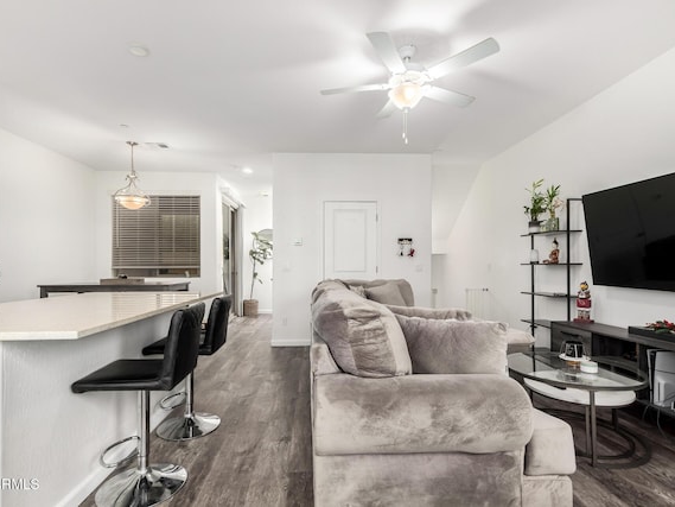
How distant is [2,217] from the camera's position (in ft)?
14.2

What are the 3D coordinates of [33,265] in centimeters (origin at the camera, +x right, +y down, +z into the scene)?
(-396, 16, 479)

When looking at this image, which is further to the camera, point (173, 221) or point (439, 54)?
point (173, 221)

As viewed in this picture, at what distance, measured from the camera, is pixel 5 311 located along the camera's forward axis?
6.03ft

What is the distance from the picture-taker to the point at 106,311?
1.84m

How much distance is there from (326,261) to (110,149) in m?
3.32

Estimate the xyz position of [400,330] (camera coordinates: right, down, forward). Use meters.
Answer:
(0.29, 0.36, 1.72)

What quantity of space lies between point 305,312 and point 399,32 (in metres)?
3.68

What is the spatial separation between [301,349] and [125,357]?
2902 millimetres

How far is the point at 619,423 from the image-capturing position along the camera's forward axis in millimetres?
2718

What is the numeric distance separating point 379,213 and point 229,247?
3816 millimetres

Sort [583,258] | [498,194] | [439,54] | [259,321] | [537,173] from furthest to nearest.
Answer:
[259,321]
[498,194]
[537,173]
[583,258]
[439,54]

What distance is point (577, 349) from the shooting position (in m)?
2.38

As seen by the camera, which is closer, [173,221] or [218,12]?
[218,12]

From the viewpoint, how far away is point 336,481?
1489 millimetres

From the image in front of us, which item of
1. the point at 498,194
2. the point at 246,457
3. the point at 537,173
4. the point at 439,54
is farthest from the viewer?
the point at 498,194

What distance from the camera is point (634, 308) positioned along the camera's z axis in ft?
10.4

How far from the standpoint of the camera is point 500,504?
1512 mm

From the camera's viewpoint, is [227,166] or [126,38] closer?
[126,38]

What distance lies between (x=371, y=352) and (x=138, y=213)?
5.92 metres

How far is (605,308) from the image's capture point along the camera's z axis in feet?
11.4

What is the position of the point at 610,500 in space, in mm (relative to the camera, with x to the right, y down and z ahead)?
(1327, 1201, 1813)

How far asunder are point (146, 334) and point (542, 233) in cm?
398
